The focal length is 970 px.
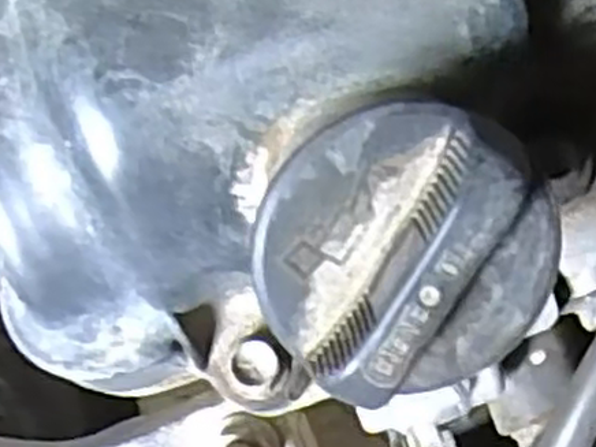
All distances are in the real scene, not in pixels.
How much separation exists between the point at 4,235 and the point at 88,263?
15 mm

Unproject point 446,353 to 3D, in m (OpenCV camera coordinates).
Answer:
(0.024, 0.021, 0.154)

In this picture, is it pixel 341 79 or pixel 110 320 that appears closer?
pixel 341 79

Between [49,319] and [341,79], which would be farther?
[49,319]

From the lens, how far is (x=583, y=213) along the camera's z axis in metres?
0.21

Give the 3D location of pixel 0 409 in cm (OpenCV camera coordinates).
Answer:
(-8.0, 5.1, 27.3)

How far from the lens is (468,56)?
0.16 meters

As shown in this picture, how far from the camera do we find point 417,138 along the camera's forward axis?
14.2 centimetres

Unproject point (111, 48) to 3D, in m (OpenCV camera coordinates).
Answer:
(-0.030, -0.028, 0.162)

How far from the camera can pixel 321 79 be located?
16.2 centimetres

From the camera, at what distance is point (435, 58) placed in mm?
162

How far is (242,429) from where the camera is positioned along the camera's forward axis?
24.6cm

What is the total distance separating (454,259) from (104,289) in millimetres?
79

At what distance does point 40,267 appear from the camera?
184 millimetres

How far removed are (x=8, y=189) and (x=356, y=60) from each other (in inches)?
2.61

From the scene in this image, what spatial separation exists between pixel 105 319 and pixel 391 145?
7.6 cm

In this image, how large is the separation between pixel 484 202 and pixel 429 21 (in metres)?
0.04

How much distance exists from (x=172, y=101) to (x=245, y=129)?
12 mm

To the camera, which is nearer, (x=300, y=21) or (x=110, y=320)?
(x=300, y=21)

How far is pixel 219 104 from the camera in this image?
163 mm

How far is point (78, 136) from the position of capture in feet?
0.55
